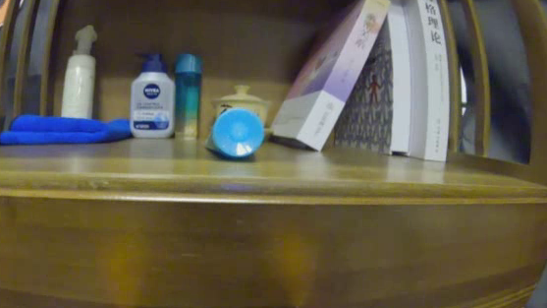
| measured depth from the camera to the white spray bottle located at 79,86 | 37.4 cm |
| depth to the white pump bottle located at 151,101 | 39.5 cm |
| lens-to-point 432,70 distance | 32.8 cm |
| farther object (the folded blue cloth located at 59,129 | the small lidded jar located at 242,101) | the small lidded jar |
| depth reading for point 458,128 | 32.9 cm |
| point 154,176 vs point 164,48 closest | point 154,176 |
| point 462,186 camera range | 14.8 cm |
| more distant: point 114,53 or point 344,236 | point 114,53 |
